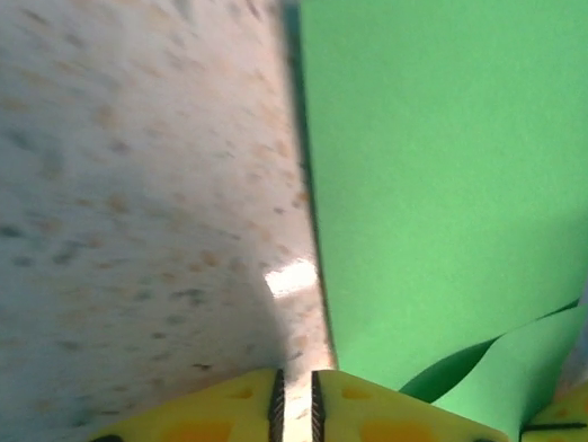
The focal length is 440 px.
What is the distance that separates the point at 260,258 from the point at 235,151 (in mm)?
21

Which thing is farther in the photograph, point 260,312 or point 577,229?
point 577,229

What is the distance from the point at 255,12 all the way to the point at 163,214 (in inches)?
1.38

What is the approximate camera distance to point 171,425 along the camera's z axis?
0.067 m

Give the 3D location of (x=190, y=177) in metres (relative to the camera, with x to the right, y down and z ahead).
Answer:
(-0.017, -0.007, 0.071)

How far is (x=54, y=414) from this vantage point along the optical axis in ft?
0.232

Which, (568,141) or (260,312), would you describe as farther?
(568,141)

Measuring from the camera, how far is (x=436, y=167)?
0.101m

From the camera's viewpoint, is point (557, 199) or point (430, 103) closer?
point (430, 103)

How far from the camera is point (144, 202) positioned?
2.70 inches

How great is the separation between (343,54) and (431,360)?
0.284 ft

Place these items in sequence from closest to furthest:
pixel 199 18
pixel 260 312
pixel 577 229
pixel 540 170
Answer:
pixel 199 18 < pixel 260 312 < pixel 540 170 < pixel 577 229

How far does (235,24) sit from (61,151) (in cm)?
3.2

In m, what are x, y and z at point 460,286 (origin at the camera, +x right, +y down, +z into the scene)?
(0.045, 0.018, 0.119)

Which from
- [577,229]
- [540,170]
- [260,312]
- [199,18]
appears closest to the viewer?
[199,18]

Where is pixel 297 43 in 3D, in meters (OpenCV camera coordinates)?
(0.001, -0.030, 0.074)

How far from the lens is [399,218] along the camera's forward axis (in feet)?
0.325

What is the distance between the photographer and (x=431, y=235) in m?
0.106

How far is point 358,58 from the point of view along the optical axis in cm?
8.1

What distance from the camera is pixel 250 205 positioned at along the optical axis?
0.258 ft

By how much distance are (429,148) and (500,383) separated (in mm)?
96

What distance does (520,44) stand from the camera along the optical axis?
0.336ft
